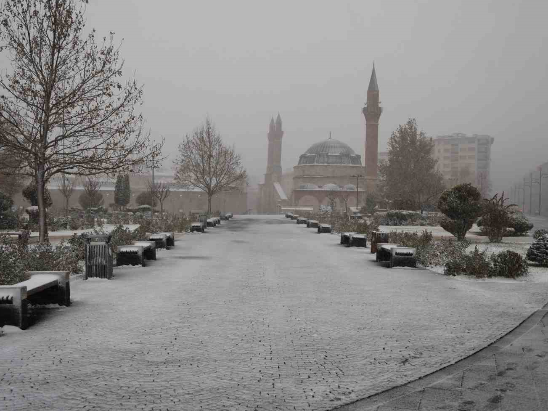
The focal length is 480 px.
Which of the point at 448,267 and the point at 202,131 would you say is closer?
the point at 448,267

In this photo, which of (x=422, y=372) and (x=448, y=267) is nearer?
(x=422, y=372)

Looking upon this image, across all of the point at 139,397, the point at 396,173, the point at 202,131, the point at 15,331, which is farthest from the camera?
the point at 396,173

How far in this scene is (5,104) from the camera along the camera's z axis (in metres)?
14.4

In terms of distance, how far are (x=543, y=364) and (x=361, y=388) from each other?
7.23 ft

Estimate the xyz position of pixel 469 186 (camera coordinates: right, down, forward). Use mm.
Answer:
(8756, -849, 21799)

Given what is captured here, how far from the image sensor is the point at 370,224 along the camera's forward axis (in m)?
30.3

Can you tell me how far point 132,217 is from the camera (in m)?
34.6

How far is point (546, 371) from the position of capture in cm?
506

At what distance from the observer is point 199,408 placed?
13.0ft

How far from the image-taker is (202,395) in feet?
13.9

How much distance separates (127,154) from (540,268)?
40.7 feet

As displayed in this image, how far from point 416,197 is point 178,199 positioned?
3822 cm

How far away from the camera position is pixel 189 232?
26483 millimetres

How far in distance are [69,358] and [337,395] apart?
293 centimetres

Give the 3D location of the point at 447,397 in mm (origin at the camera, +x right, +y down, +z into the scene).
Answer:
(1549, 1715, 4377)

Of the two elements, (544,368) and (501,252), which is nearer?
(544,368)

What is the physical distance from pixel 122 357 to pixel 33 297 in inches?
139

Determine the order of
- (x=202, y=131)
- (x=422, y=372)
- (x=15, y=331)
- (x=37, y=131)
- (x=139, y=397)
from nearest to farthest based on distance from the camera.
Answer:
(x=139, y=397)
(x=422, y=372)
(x=15, y=331)
(x=37, y=131)
(x=202, y=131)

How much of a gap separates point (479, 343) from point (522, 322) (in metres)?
1.58

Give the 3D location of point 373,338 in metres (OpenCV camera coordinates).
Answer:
(1.27, 1.70, 6.20)

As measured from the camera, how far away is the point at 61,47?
577 inches

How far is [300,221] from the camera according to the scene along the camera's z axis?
37.4 m
